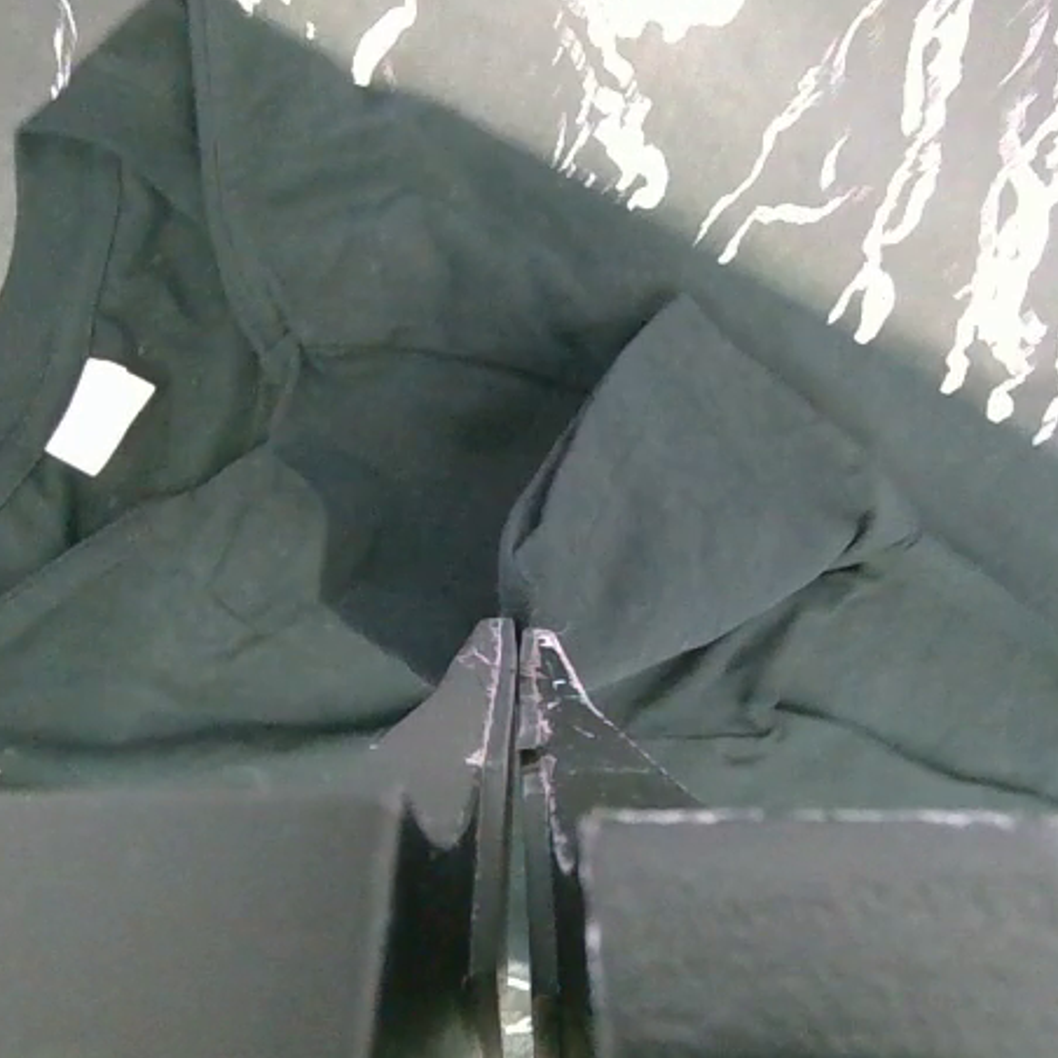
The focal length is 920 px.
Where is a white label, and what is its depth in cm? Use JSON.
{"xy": [111, 396], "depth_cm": 27.7}
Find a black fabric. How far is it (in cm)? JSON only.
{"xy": [452, 394], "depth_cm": 30.3}
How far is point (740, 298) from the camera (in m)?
0.33
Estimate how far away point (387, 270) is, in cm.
29.4
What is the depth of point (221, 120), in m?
0.28
